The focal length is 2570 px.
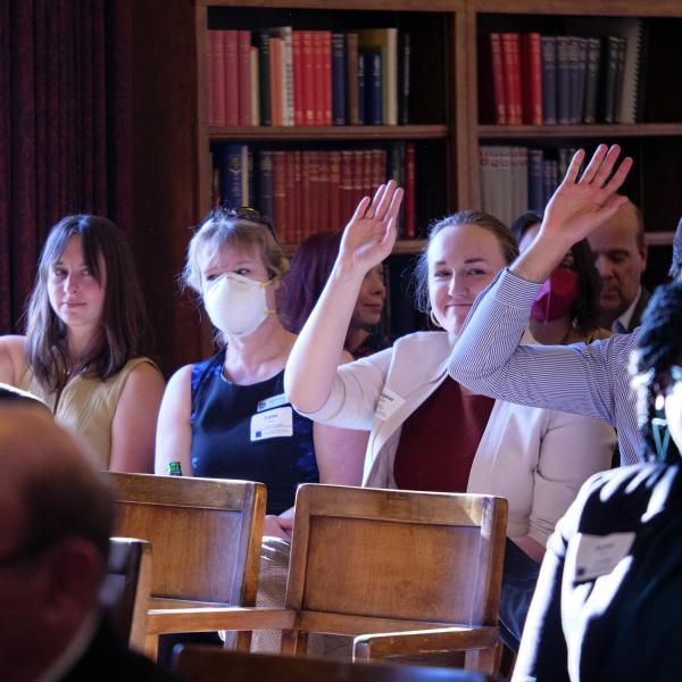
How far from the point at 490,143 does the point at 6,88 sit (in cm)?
191

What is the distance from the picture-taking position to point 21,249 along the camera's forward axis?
8.33 m

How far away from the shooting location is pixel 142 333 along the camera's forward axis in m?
7.63

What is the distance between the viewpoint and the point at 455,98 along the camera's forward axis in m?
8.77

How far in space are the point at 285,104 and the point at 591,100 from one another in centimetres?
121

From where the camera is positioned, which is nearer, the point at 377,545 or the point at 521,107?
the point at 377,545

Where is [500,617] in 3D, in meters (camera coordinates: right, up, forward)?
(0.32, -0.55, 5.16)

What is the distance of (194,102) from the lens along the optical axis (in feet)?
27.5

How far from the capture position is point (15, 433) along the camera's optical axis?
1.97 metres

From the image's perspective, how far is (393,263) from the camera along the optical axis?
923 cm

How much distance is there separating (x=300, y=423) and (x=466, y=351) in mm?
1679

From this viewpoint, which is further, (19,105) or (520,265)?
(19,105)

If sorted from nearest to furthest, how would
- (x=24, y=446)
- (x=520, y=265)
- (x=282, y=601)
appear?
(x=24, y=446)
(x=520, y=265)
(x=282, y=601)

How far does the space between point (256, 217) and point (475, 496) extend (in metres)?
2.23

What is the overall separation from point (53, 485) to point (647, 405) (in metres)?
1.78

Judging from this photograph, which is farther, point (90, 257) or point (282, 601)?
point (90, 257)

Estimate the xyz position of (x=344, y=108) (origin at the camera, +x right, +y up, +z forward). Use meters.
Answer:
(0.01, 0.79, 8.77)

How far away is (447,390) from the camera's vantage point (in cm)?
587

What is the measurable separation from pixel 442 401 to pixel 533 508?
363 mm

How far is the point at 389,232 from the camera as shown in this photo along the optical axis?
5.86 meters

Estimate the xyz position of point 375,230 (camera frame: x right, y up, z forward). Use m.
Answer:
(0.08, 0.25, 5.86)

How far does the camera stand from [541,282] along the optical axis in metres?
4.86

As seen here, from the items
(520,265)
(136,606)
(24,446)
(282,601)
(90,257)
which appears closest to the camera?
(24,446)
